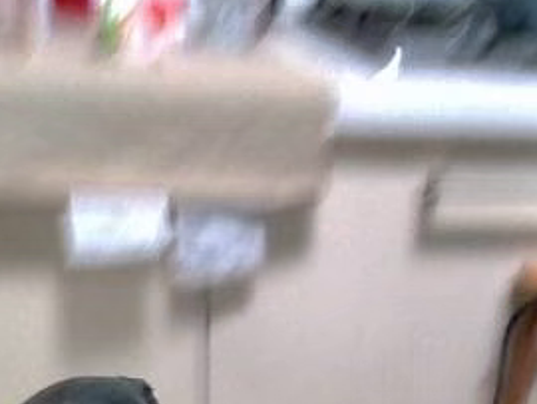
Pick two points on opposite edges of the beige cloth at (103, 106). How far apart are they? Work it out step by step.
Physical size ≈ 8.6 cm
Edge pixels: (102, 188), (105, 61)
Apparent size = √((105 - 102)² + (188 - 61)²) = 127 px
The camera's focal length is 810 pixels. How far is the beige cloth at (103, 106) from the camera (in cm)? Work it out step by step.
Depth = focal length × physical size / apparent size = 810 × 8.6 / 127 = 54.9 cm
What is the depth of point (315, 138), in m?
0.593
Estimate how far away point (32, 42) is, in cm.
58.0
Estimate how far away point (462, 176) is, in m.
0.659
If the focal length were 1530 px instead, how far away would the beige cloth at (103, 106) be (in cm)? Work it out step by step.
Depth = focal length × physical size / apparent size = 1530 × 8.6 / 127 = 103.6 cm
